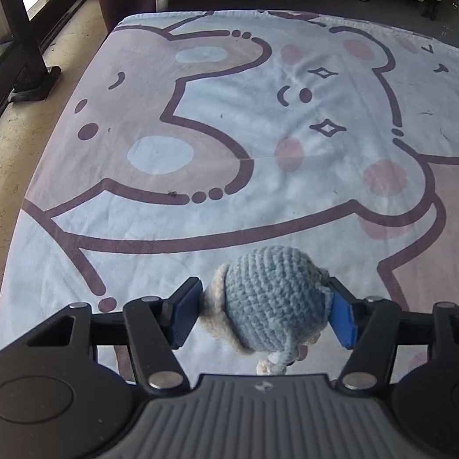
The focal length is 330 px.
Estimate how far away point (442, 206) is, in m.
0.287
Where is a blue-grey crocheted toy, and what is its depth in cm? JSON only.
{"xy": [269, 301], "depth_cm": 12.2}
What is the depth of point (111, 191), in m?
0.272
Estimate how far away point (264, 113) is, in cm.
32.7
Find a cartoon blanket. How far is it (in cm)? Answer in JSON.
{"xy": [384, 152], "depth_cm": 31.4}
